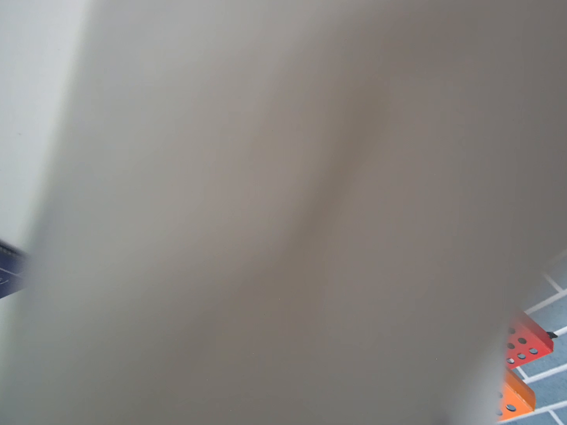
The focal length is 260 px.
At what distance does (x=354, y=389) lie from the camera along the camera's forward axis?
0.333 feet

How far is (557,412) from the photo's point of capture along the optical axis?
0.327 metres

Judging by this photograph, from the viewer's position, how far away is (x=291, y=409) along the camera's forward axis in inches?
3.91

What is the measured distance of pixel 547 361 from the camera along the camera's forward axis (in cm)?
33.4

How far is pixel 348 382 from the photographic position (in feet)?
0.324

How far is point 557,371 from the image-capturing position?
0.326m

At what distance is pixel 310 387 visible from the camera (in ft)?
0.250

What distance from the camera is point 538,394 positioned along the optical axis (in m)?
0.344
